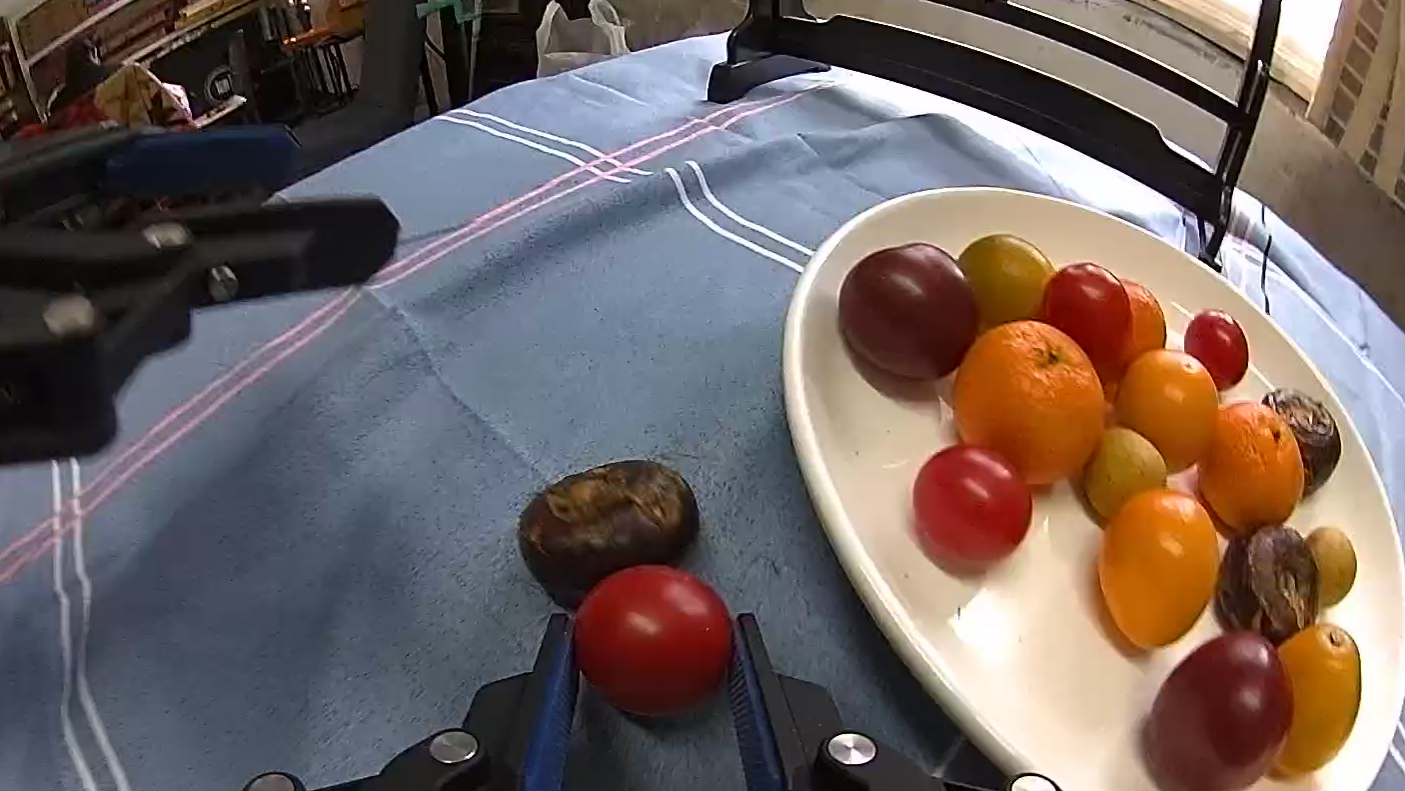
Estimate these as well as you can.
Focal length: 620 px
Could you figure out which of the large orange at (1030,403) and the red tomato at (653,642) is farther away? The farther one is the large orange.
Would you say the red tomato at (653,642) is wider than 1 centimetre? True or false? true
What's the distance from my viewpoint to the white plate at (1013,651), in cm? It's about 12.5 centimetres away.
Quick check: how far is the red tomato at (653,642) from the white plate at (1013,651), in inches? Just about 3.5 inches.
